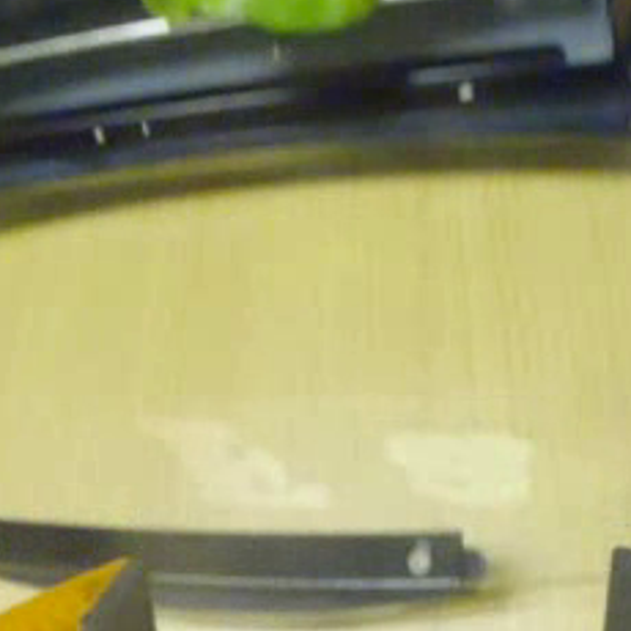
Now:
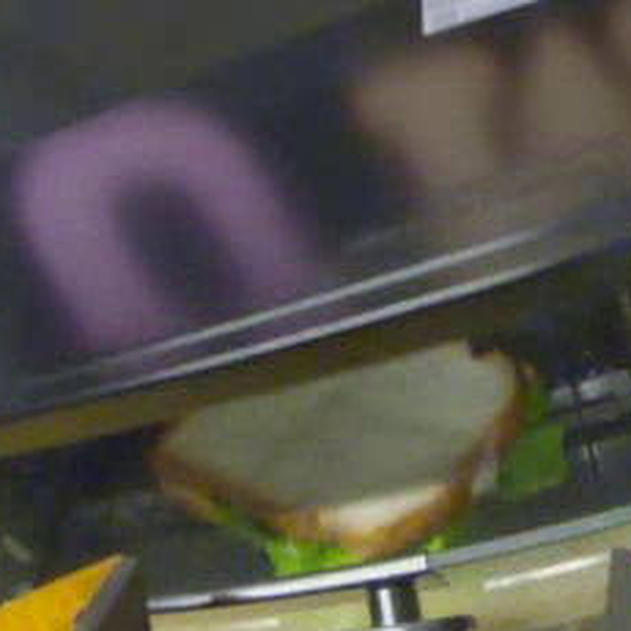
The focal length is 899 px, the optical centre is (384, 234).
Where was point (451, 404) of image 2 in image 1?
out of view
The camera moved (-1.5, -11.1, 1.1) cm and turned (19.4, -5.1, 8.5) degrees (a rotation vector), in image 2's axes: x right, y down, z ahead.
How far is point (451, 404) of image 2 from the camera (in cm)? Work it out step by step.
Same point in image 1: out of view, so can't triangulate
Depth ≈ 28.0 cm
